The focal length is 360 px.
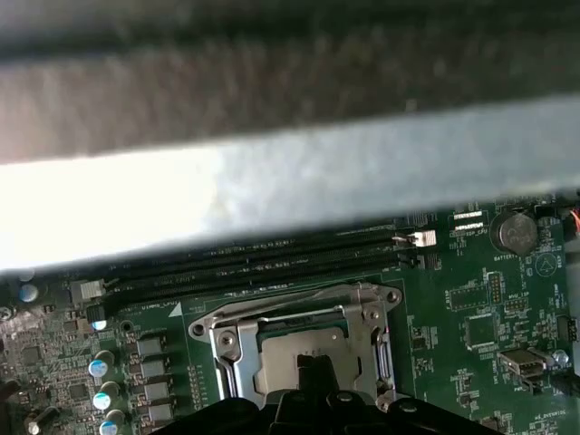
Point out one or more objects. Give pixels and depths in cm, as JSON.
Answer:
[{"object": "round coin battery", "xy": [516, 232], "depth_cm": 17.5}]

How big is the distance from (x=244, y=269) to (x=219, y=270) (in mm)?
11

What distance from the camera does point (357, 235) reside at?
0.170 meters

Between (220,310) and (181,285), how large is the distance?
21mm

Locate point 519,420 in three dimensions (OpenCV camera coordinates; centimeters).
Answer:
(12.2, 10.6, 18.8)

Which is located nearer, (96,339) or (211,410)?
(211,410)

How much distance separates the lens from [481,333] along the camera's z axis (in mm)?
183

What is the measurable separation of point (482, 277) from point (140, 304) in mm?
167

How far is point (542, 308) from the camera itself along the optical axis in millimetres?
186

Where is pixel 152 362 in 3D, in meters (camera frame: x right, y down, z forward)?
(-0.062, 0.063, 0.159)

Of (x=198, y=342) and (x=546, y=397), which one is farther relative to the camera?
(x=546, y=397)

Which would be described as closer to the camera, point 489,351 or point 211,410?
point 211,410

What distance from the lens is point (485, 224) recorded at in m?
0.180

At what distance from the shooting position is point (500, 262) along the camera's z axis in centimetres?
18.2

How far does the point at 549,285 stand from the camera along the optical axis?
0.609 feet

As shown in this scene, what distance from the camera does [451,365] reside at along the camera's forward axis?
0.182 metres

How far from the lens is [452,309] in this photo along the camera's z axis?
0.180 meters

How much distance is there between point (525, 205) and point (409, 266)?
0.067m
